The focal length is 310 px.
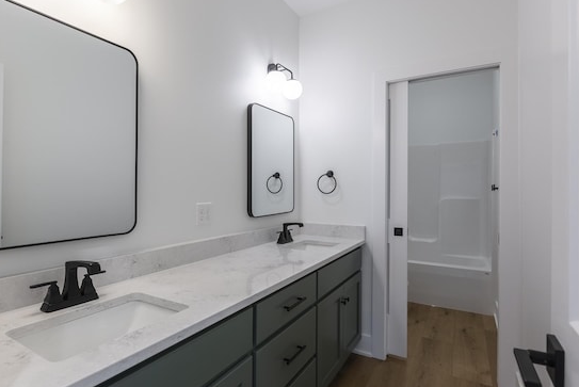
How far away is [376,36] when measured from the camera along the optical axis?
2.34 meters

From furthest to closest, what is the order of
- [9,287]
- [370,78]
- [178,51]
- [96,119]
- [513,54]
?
1. [370,78]
2. [513,54]
3. [178,51]
4. [96,119]
5. [9,287]

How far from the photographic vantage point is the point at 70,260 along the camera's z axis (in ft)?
3.53

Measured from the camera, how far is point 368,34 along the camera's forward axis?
2371 millimetres

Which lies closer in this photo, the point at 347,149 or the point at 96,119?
the point at 96,119

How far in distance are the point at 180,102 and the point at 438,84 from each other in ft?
10.4

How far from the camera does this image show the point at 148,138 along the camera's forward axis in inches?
53.6

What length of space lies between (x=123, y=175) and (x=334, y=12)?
2.12 metres

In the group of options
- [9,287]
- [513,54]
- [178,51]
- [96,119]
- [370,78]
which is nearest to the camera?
[9,287]

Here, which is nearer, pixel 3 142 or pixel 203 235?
pixel 3 142

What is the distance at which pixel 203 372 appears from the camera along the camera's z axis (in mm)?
872

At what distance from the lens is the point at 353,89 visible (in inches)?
94.4

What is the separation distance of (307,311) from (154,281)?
28.6 inches

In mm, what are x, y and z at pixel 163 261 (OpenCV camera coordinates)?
(-576, 312, 1376)

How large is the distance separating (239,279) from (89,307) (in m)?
0.54

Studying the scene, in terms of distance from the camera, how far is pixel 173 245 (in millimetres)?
1446

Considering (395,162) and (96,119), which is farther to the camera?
(395,162)

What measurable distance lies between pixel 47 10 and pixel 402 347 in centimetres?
272

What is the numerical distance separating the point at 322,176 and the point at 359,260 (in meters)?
0.71

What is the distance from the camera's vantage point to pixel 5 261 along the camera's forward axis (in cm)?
91

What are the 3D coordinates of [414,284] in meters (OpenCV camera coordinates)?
(1.31, 0.96, 3.35)

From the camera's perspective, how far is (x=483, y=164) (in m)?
3.46

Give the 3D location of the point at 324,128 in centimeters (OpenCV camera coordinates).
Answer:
(28, -52, 250)
